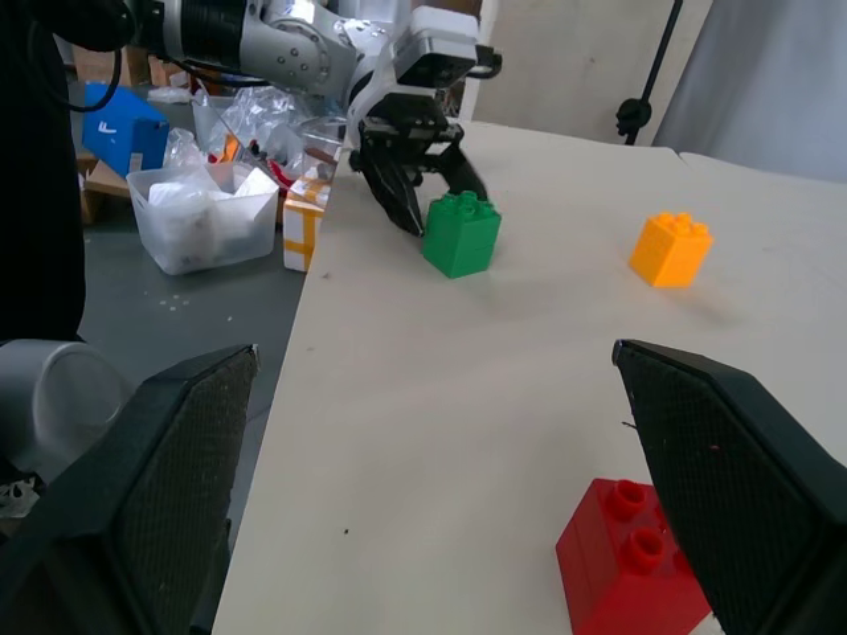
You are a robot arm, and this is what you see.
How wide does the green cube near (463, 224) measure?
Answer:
Approximately 4.2 cm.
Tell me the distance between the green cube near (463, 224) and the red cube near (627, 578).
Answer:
Roughly 20.3 cm.
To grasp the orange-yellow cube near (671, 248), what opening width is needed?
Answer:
Somewhere near 4.4 cm.
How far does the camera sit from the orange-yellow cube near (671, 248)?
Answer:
It's about 32.9 cm away.
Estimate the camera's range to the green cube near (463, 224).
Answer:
I'd say 29.5 cm.
